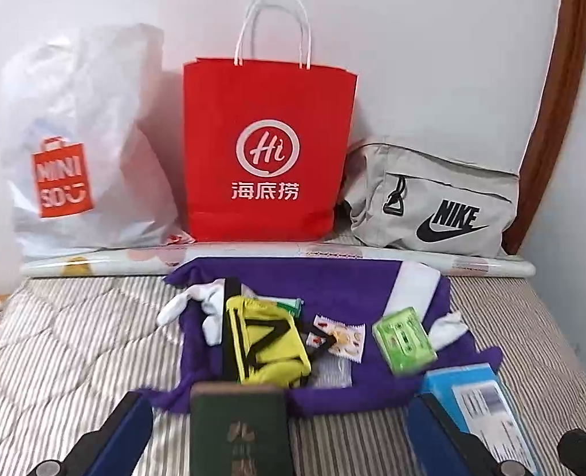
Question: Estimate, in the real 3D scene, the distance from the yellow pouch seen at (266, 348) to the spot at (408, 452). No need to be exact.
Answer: 184mm

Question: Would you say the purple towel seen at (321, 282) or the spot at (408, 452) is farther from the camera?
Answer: The purple towel seen at (321, 282)

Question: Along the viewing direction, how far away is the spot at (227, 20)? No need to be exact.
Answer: 465mm

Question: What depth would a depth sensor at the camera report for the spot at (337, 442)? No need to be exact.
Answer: 296mm

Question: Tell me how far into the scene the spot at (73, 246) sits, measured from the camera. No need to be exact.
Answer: 424mm

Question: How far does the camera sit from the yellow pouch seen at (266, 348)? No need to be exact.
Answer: 341mm

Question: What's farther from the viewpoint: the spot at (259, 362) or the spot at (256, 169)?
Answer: The spot at (256, 169)

